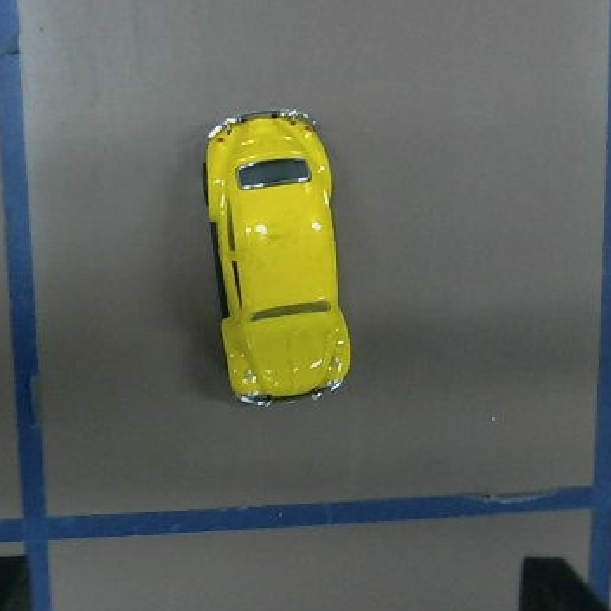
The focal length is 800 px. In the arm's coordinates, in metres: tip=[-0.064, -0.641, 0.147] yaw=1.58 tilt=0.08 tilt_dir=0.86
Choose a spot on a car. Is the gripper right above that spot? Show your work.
Car: pixel (267, 170)
Where the gripper would land: (212, 377)
Offset right in the image ≈ 0.019 m
Offset up in the image ≈ 0.079 m
Image right, in the arm's axes = (cos(yaw), sin(yaw)) = (cos(1.58), sin(1.58)) = (-0.009, 1.000)
Image up, in the arm's axes = (-sin(yaw), cos(yaw)) = (-1.000, -0.009)
Move = offset right × image right + offset up × image up = 0.019 × (-0.009, 1.000) + 0.079 × (-1.000, -0.009) = (-0.079, 0.018) m
Target = tip + move = (-0.064, -0.641) + (-0.079, 0.018) = (-0.143, -0.623) m
Distance to move = √((-0.079)² + 0.018²) = 0.081 m
Lined up (within 0.02 m)? 0.081 ≥ 0.02, so no
